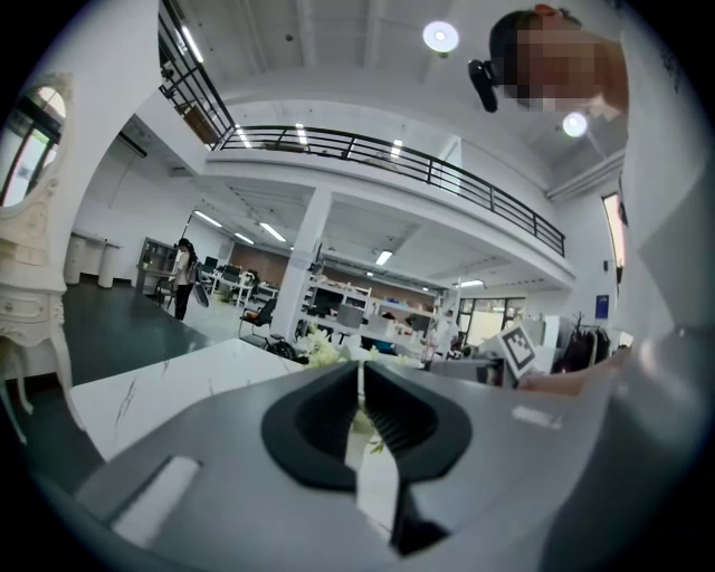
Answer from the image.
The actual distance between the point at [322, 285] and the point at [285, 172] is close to 1.7 m.
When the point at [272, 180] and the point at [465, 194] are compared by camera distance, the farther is the point at [465, 194].
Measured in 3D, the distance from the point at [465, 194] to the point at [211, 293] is 7.9 m.
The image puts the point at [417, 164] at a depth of 2.6 m.
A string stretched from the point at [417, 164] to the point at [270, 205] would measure 3.2 m.
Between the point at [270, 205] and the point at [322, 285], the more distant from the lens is the point at [270, 205].
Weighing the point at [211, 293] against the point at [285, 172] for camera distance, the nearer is the point at [285, 172].
